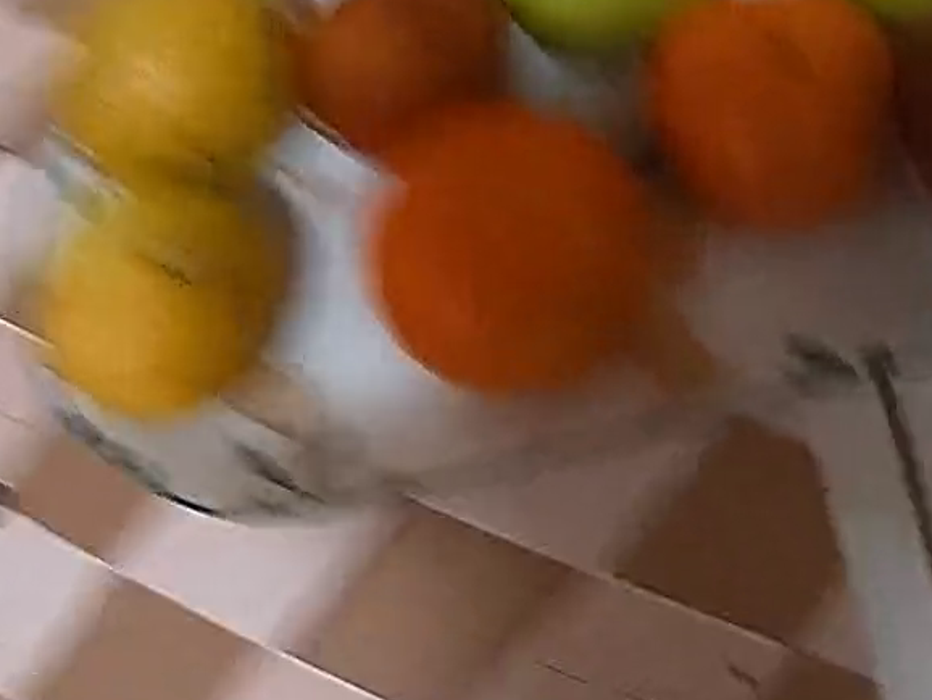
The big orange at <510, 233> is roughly six centimetres across.
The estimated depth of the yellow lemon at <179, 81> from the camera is twenty centimetres.
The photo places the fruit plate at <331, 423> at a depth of twenty-four centimetres.
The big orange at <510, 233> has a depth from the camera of twenty centimetres.
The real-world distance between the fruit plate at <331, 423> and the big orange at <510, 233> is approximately seven centimetres.
